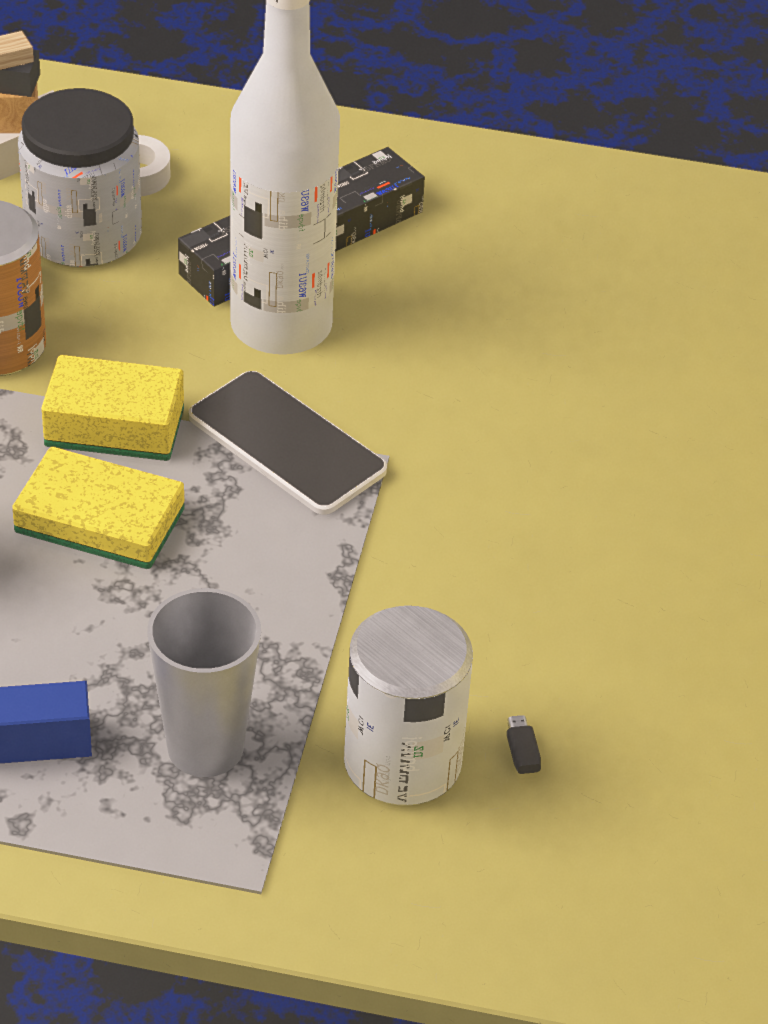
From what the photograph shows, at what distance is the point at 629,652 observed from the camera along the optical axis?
1652 millimetres

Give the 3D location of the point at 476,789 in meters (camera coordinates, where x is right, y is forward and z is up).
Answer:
(0.058, 1.565, -0.173)

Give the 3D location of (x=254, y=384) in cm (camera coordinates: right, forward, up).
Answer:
(-9.3, 180.4, 9.2)

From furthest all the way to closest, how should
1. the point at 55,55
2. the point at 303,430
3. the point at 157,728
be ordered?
the point at 55,55 > the point at 303,430 > the point at 157,728

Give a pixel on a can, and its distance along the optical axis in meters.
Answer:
(407, 704), 1.480 meters

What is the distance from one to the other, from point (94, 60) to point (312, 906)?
7.413ft

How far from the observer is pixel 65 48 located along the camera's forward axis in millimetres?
3565

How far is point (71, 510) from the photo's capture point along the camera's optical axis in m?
1.682

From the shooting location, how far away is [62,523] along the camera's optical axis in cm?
167.6

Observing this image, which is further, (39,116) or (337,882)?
(39,116)

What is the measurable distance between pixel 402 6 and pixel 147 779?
7.591 ft

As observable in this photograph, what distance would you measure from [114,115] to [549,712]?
22.78 inches

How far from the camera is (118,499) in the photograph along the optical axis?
5.548 feet

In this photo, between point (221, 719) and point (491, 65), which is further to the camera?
point (491, 65)

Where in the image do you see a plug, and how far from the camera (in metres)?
(523, 745), 1.579 metres

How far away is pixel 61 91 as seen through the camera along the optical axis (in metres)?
1.878

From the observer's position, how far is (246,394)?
5.892ft

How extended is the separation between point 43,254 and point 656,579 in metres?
0.543

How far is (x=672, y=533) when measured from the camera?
5.681 ft
